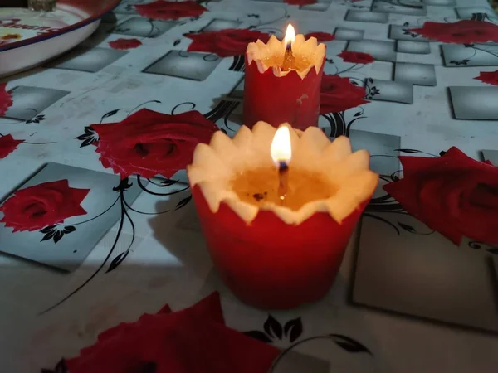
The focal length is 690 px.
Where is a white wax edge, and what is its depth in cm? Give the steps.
Position in the image: (305, 157)
Edge pixels: (190, 165), (378, 176)
Size in pixels = √((378 − 190)² + (176 − 165)²) = 188 px
True size ≈ 6.7 cm
Depth = focal length × true size ÷ size in pixels = 690 × 6.7 ÷ 188 = 24.6 cm
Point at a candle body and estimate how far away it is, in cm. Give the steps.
Position in the image: (275, 254)
Edge pixels: (207, 244), (340, 262)
Size in pixels = √((340 − 207)² + (262 − 244)²) = 134 px
True size ≈ 4.6 cm
Depth = focal length × true size ÷ size in pixels = 690 × 4.6 ÷ 134 = 23.7 cm
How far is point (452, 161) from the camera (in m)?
0.309
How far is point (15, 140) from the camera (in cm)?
34.5
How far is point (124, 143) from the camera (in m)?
0.332
